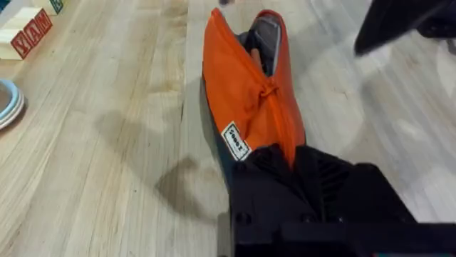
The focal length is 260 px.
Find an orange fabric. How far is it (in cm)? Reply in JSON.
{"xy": [251, 98], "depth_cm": 20.1}
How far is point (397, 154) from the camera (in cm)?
28.3
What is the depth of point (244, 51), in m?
0.211
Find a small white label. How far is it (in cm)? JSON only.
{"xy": [239, 148], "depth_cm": 21.7}
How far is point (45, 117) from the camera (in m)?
0.305
